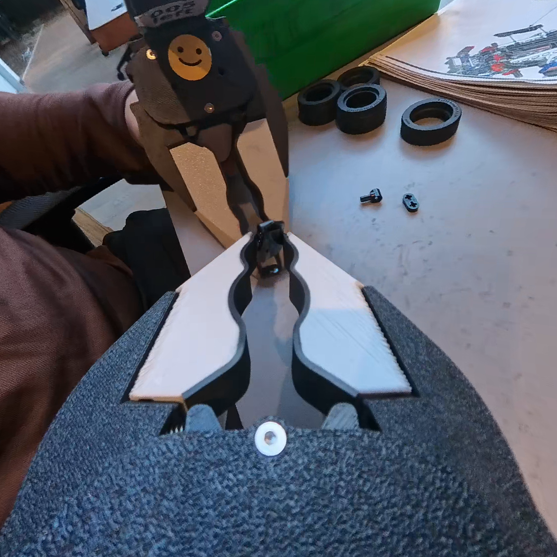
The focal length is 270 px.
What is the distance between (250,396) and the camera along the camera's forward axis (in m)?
0.17

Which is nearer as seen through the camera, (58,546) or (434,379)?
(58,546)

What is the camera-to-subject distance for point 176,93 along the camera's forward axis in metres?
0.16

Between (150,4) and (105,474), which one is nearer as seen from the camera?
(105,474)

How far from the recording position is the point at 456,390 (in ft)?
0.22

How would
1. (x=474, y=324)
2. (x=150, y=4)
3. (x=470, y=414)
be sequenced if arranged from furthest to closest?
(x=474, y=324)
(x=150, y=4)
(x=470, y=414)

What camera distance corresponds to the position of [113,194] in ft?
5.17

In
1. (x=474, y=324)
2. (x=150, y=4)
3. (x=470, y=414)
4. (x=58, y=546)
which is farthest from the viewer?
(x=474, y=324)

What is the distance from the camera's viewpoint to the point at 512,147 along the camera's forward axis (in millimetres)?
198

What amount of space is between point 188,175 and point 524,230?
211 millimetres

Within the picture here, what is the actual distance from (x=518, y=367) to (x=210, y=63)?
0.24 m

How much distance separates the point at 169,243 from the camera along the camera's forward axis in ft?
1.28

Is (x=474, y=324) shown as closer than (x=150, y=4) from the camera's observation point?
No

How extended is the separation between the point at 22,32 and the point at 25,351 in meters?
7.30

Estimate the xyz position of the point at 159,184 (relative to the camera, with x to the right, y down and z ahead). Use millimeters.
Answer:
(-132, -105, 294)

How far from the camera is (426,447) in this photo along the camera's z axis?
0.06m

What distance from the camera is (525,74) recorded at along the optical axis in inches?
7.74

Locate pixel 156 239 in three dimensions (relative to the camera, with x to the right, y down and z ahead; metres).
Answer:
(-0.180, -0.059, 0.396)

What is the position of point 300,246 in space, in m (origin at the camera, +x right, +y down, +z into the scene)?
(0.010, -0.015, 0.122)

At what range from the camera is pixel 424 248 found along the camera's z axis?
182 mm

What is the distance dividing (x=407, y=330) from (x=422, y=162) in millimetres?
186

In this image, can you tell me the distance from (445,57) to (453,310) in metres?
0.25

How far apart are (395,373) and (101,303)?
0.30 m
